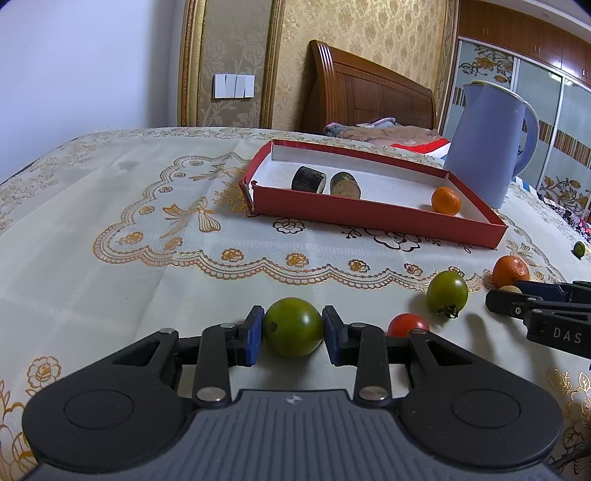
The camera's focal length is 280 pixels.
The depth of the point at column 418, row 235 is 0.293 m.
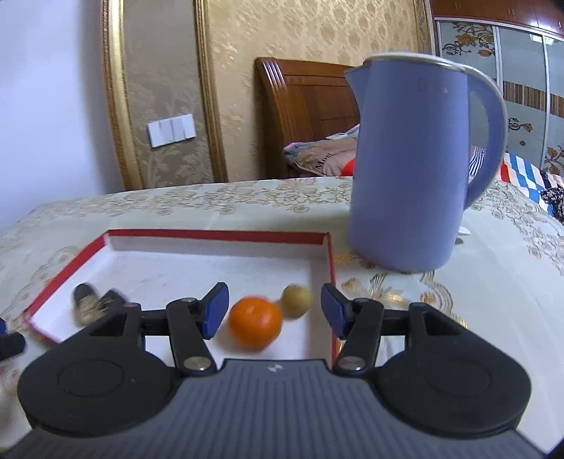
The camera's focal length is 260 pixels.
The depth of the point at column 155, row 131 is 0.832 m.
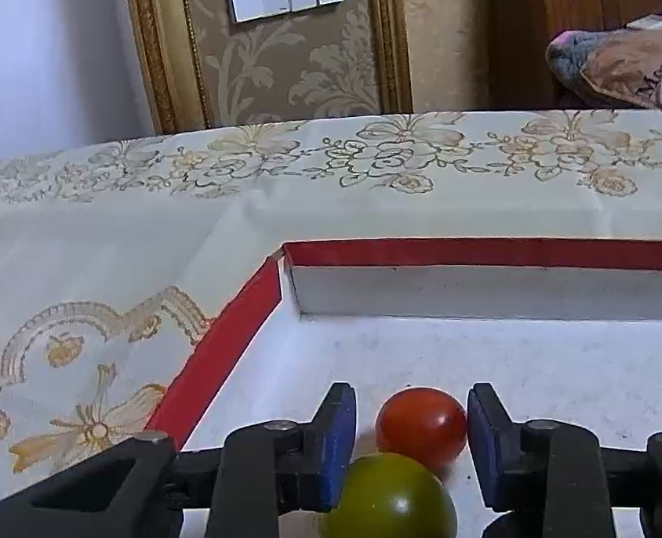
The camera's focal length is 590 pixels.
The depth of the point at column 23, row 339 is 0.274 m.
